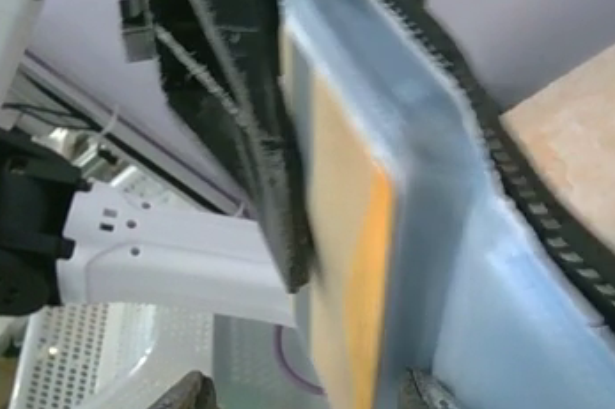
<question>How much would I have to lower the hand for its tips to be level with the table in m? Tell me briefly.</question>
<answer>The tips are 0.371 metres up.</answer>
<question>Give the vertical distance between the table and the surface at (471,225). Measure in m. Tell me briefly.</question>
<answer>Its height is 0.389 metres.</answer>
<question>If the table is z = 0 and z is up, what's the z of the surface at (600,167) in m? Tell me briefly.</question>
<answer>It's 0.000 metres up.</answer>
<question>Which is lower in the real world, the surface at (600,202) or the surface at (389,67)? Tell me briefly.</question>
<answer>The surface at (600,202) is lower.</answer>
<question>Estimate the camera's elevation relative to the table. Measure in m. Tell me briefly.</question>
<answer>The camera is at 0.468 metres.</answer>
